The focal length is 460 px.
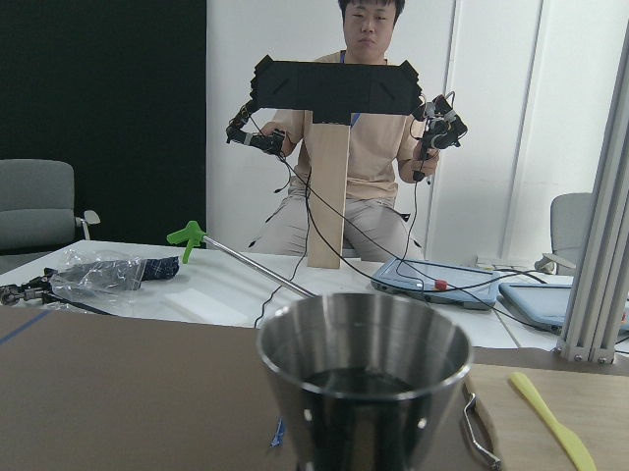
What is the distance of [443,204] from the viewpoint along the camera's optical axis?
2572 millimetres

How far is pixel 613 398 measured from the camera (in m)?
0.523

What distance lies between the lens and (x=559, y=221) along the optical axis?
6.772 feet

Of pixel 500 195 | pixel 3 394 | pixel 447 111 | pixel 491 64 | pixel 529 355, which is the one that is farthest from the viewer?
pixel 500 195

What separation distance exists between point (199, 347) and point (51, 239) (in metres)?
2.072

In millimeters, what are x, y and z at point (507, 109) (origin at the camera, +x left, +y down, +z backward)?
(-1017, -681, -2414)

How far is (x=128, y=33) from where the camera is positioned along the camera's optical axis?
2312 mm

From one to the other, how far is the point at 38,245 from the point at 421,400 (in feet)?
8.311

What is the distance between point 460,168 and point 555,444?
2.222 m

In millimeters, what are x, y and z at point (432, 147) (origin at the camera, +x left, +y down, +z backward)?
(-323, -248, -1253)

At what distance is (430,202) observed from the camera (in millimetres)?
2568

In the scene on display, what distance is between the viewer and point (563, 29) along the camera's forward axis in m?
2.301

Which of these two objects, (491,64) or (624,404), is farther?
(491,64)

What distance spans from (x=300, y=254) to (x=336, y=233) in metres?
0.313

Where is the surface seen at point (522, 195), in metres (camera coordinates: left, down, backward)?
(-1.142, -0.234, -2.518)

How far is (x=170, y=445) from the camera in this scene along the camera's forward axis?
440mm

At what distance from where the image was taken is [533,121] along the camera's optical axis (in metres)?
2.417

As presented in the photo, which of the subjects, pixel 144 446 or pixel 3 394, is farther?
pixel 3 394

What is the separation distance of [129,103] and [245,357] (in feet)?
7.129

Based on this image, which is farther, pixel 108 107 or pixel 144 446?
pixel 108 107

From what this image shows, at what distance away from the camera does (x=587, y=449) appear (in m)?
0.435

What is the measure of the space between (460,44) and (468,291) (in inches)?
68.48

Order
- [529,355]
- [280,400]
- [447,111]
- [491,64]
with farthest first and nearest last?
1. [491,64]
2. [447,111]
3. [529,355]
4. [280,400]
